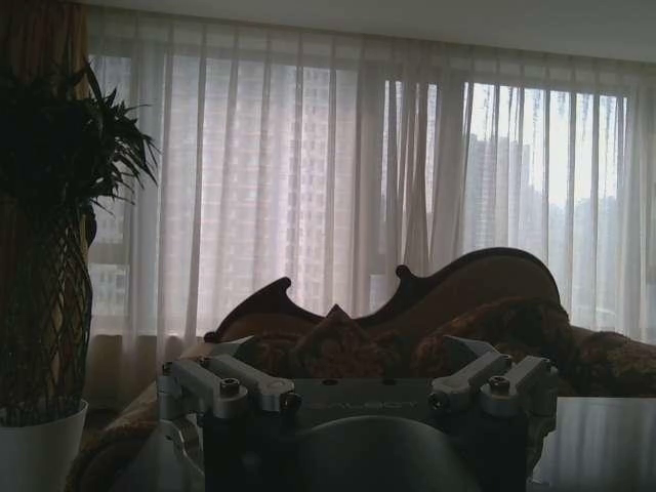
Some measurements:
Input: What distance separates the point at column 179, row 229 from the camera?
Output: It's 234.7 centimetres away.
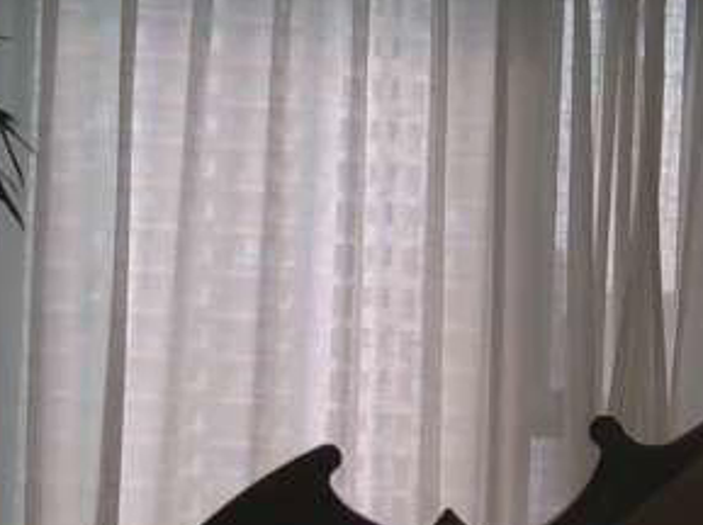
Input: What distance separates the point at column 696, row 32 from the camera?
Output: It's 255.8 centimetres away.
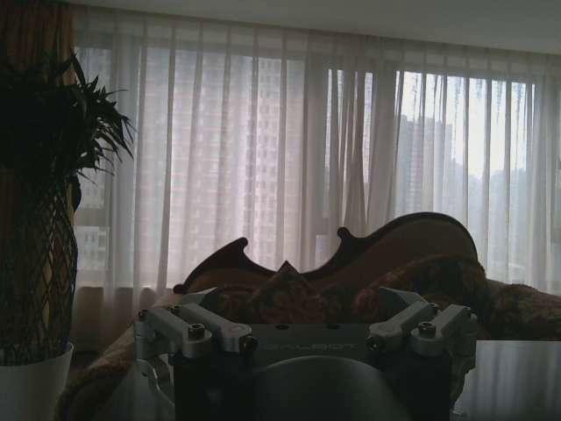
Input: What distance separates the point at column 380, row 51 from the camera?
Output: It's 254.2 centimetres away.
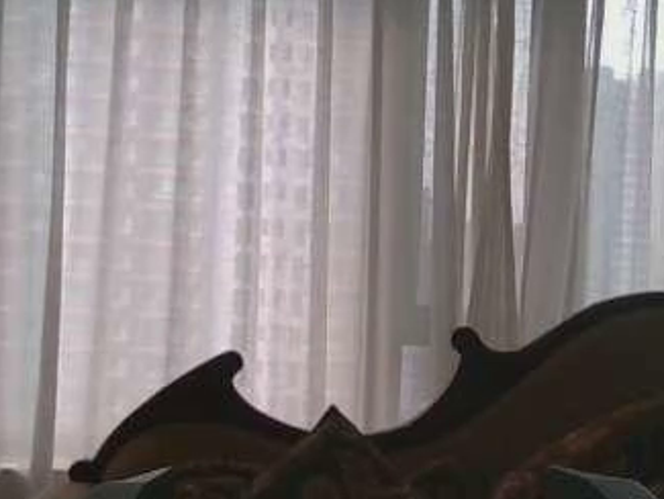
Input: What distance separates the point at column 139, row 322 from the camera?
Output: It's 236.3 centimetres away.
